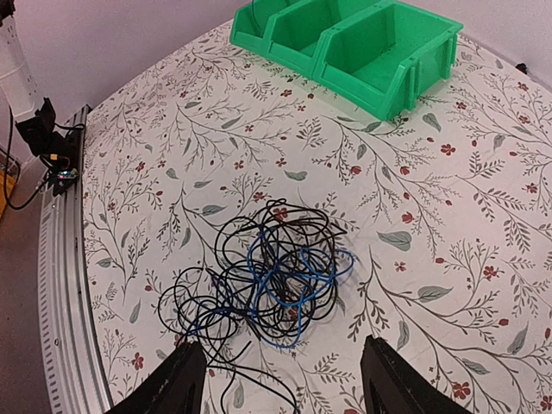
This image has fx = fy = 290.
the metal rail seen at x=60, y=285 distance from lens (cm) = 35.4
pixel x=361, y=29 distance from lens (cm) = 33.7
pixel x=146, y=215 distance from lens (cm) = 36.7
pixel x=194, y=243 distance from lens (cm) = 32.1
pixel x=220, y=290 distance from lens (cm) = 28.3
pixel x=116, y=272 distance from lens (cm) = 33.4
